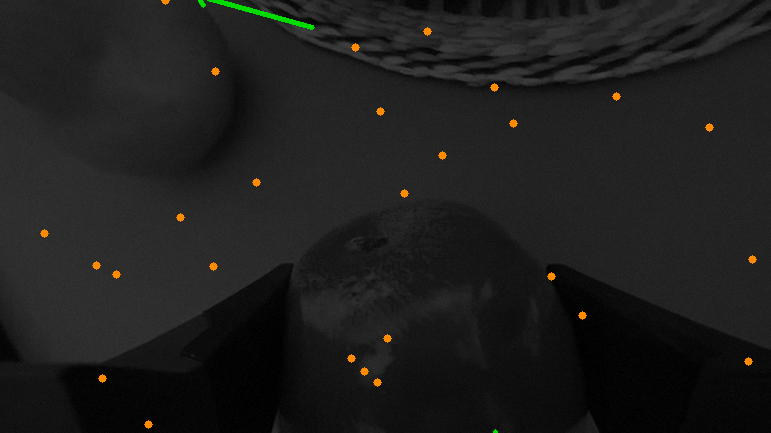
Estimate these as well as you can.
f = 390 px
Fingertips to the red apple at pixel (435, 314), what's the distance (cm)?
3.9 cm.

